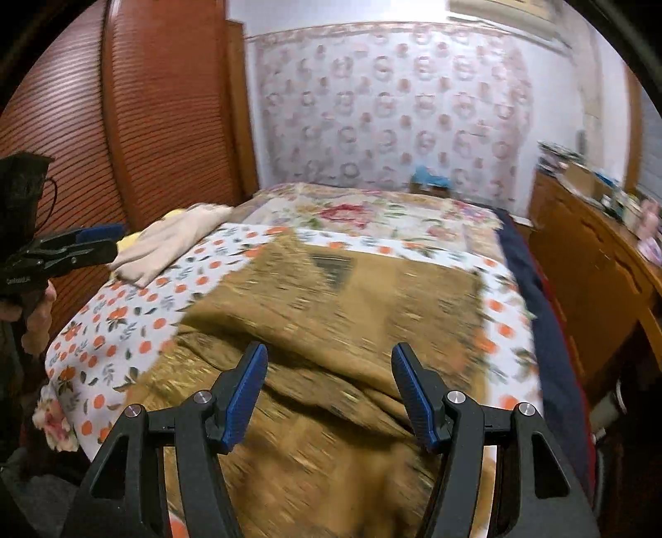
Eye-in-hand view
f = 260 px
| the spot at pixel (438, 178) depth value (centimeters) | 169.6 |
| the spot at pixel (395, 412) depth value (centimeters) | 16.1 |
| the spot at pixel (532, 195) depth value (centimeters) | 148.9 |
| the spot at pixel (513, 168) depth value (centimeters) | 143.7 |
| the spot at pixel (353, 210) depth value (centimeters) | 119.1 |
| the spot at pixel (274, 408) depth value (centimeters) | 18.1 |
